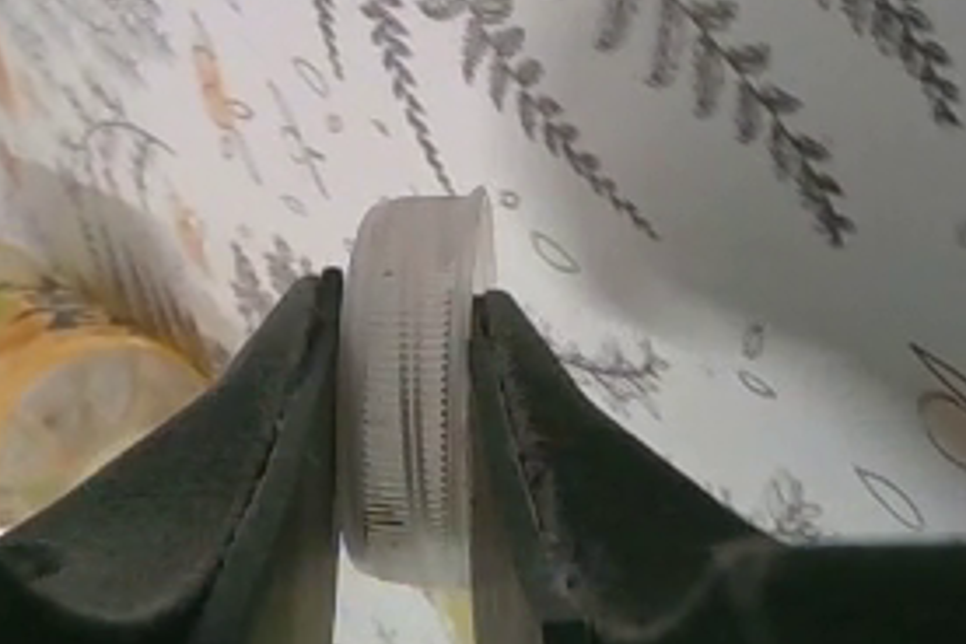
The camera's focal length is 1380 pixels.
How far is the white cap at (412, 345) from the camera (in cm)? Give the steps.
True size: about 4.0 cm
Edge pixels: (394, 580), (425, 196)
Size in pixels = sqrt((425 - 394)^2 + (580 - 196)^2) = 385 px
Depth = focal length * true size / size in pixels = 1380 * 4.0 / 385 = 14.3 cm
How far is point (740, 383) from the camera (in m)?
0.145
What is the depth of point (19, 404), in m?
0.316
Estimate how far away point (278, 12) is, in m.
0.214
